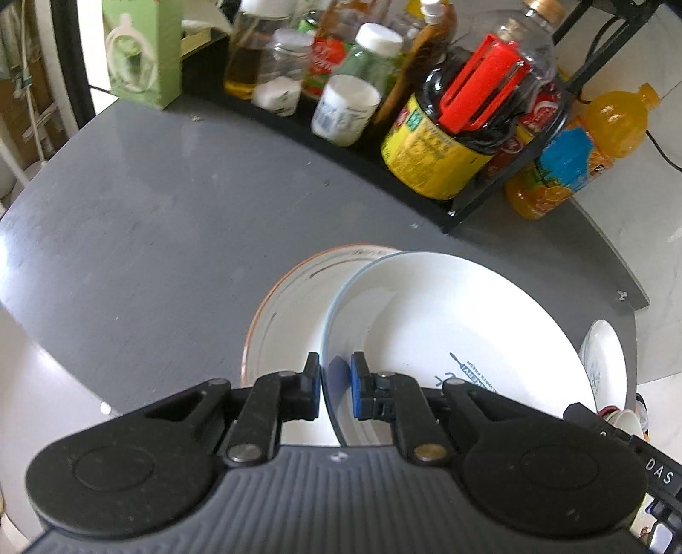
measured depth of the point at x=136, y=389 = 18.2 cm
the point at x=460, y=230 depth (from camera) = 33.5 cm
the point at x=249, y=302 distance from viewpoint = 23.2 cm
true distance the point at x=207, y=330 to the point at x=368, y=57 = 25.7 cm
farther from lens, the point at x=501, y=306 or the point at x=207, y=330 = the point at x=207, y=330
